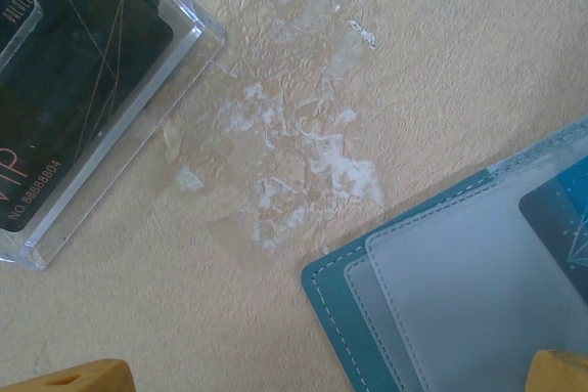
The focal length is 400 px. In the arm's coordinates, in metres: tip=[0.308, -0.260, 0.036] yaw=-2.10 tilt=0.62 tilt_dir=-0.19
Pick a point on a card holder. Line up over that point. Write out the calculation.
Card holder: pixel (461, 321)
Spot straight below the gripper: (340, 358)
Offset right in the image ≈ 0.032 m
Offset up in the image ≈ 0.011 m
Image right, in the arm's axes = (cos(yaw), sin(yaw)) = (cos(-2.10), sin(-2.10)) = (-0.505, -0.863)
Image up, in the arm's axes = (-sin(yaw), cos(yaw)) = (0.863, -0.505)
Move = offset right * image right + offset up * image up = 0.032 * (-0.505, -0.863) + 0.011 * (0.863, -0.505) = (-0.007, -0.033) m
New position = tip + move = (0.308, -0.260) + (-0.007, -0.033) = (0.301, -0.293) m
Length of the move = sqrt((-0.007)^2 + (-0.033)^2) = 0.034 m
Lined up before the move (within 0.02 m)? 0.034 >= 0.02, so no
